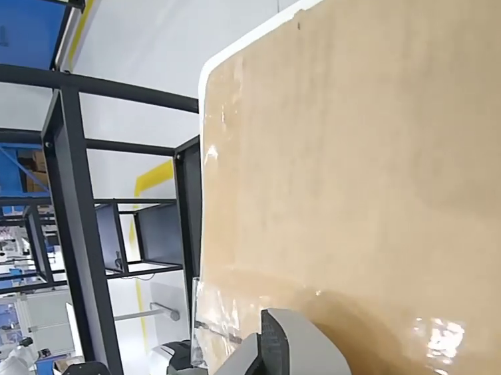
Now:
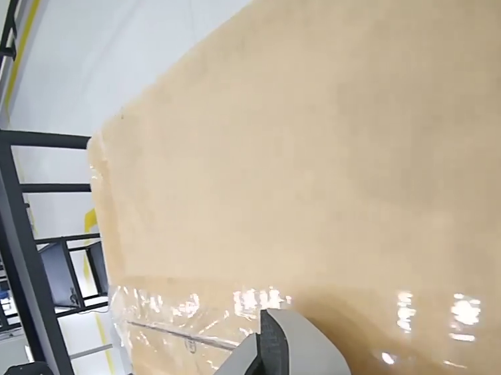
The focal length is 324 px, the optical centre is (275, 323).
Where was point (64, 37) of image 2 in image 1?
out of view
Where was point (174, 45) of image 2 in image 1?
[251, 6]
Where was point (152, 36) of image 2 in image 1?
out of view
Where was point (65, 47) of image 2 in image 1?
[135, 2]
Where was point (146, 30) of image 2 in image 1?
out of view
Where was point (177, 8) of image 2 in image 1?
out of view
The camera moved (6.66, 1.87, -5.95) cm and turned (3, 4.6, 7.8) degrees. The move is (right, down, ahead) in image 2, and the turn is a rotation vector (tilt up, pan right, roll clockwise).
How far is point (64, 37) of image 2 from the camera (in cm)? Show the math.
Same point in image 1: out of view, so can't triangulate
Depth by eye ≈ 171.7 cm
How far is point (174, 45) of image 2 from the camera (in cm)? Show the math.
Same point in image 1: (251, 6)
Lens distortion: too large to triangulate
Depth by eye ≈ 120.2 cm
